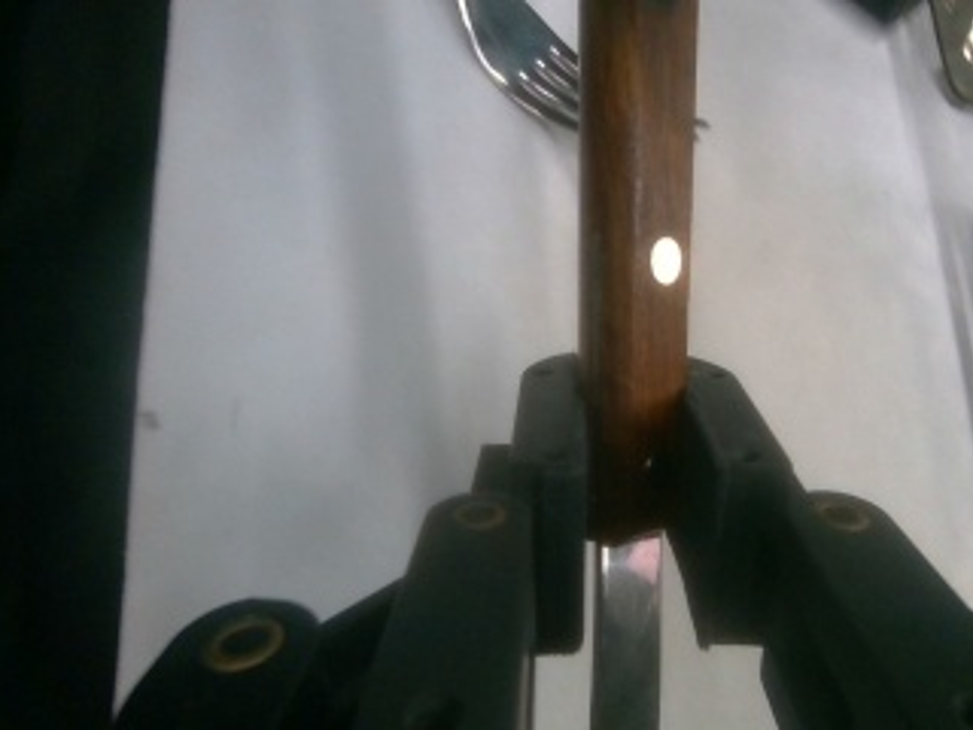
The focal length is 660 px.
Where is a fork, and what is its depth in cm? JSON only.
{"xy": [527, 59], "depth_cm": 15.7}
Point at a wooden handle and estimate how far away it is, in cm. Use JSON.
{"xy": [633, 31], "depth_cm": 7.1}
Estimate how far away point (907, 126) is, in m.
0.225
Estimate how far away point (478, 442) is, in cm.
13.2
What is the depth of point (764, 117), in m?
0.192
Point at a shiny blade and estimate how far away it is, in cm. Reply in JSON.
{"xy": [624, 634], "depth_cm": 8.1}
